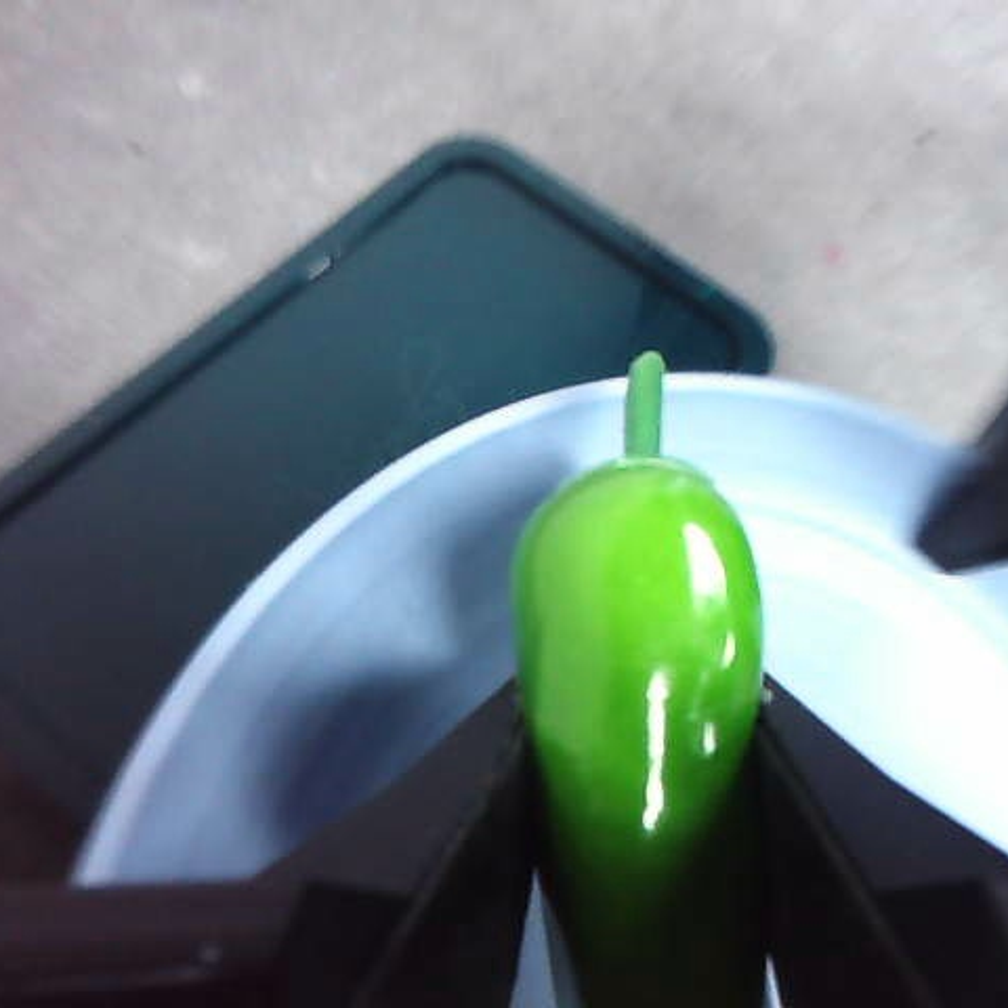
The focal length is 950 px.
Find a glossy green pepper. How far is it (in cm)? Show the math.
Position in the image: (637, 597)
Edges: (522, 692), (759, 675)
Apparent size = √((759 − 522)² + (692 − 675)²) = 238 px
Actual size ≈ 3.0 cm
Distance from the camera = focal length × actual size / apparent size = 950 × 3.0 / 238 = 12.0 cm
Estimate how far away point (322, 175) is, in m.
0.38
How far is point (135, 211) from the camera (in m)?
0.36
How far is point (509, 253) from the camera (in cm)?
36.9
